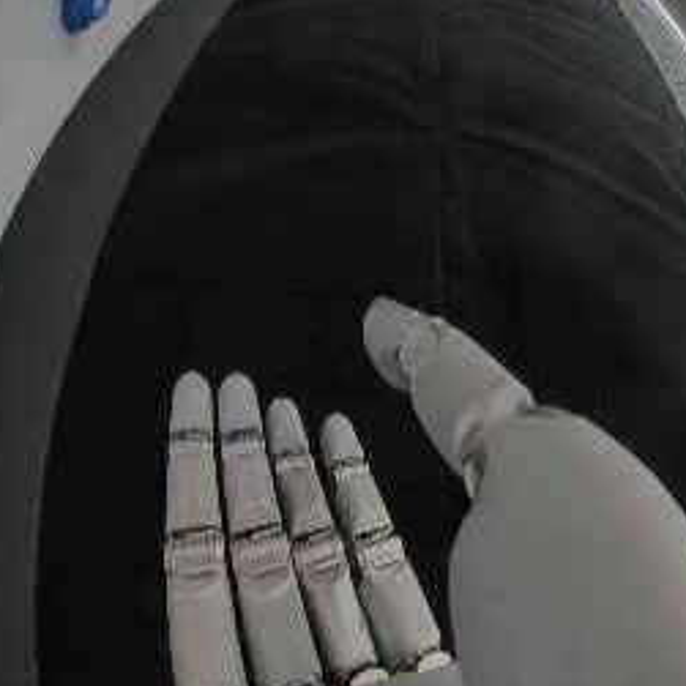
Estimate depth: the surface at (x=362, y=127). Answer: 834 mm or so.
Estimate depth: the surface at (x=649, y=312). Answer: 727 mm or so.
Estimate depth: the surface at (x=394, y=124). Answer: 849 mm or so.
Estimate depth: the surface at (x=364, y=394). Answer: 606 mm or so.
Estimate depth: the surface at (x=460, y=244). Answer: 735 mm or so.
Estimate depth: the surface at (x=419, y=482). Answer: 557 mm or so.
